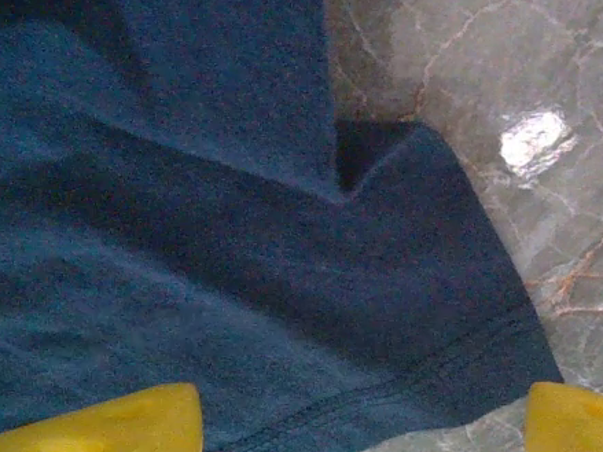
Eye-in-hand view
Tell me the distance from the viewpoint to the navy garment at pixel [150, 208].
a) 7.1 cm
b) 11.2 cm
b) 11.2 cm
You're looking through the wrist camera. How would you move to aim straight at the navy garment?
a) right: 4.4 cm, down: 2.3 cm
b) left: 4.4 cm, down: 2.3 cm
c) left: 4.4 cm, up: 2.3 cm
d) right: 4.4 cm, up: 2.3 cm
c) left: 4.4 cm, up: 2.3 cm
